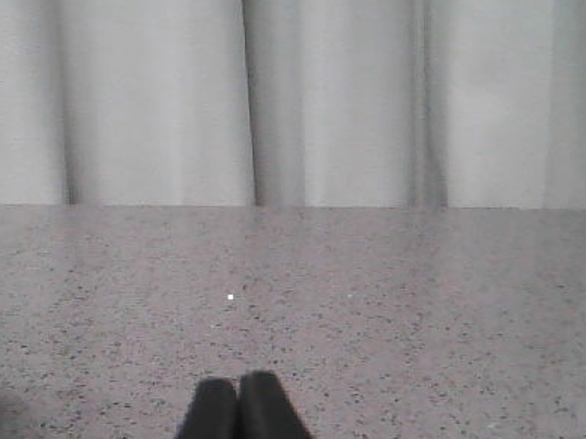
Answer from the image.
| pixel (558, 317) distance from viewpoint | 0.432 meters. |
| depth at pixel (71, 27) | 0.641 meters. |
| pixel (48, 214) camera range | 0.624 meters. |
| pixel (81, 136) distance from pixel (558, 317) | 0.435 meters. |
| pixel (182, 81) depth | 0.620 meters. |
